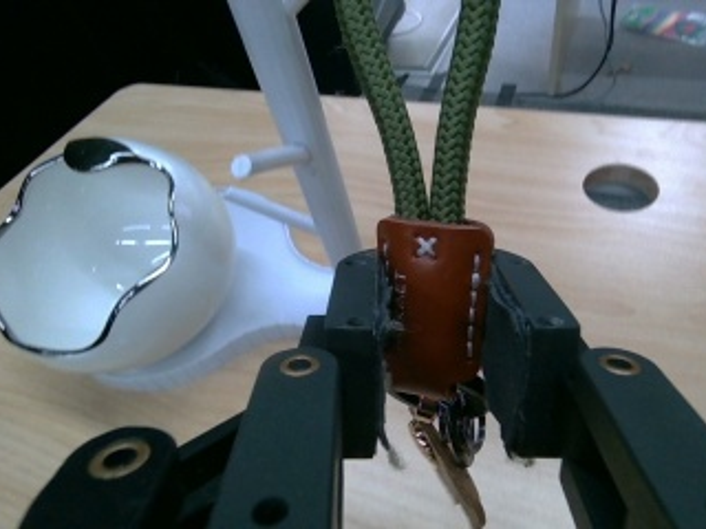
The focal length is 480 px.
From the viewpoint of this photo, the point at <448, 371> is 9 centimeters away.
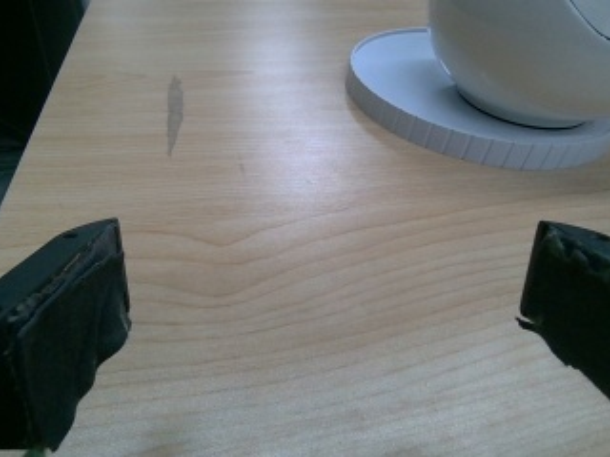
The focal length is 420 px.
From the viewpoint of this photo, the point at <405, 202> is 19 centimeters away.
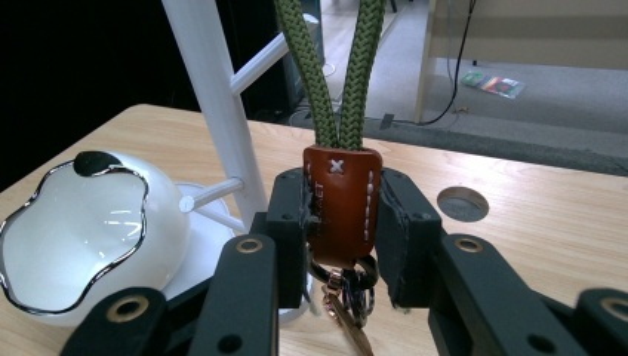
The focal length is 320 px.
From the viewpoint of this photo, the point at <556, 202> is 32 centimeters away.
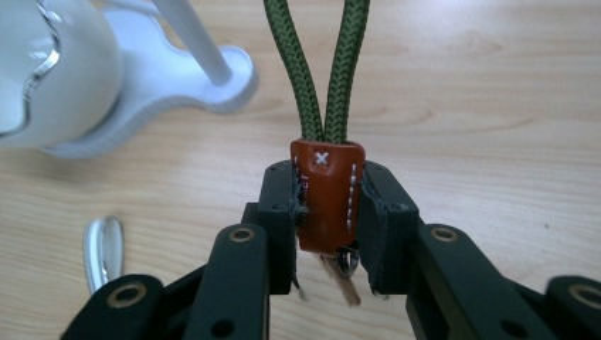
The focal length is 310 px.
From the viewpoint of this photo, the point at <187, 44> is 22 centimeters away.
